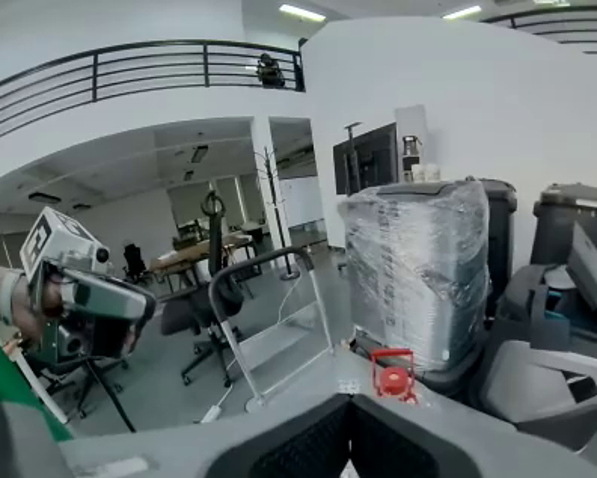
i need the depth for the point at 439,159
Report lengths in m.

2.04 m

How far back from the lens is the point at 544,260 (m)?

0.83 m

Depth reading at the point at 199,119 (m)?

3.09 m

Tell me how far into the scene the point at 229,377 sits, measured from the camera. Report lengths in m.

1.43 m

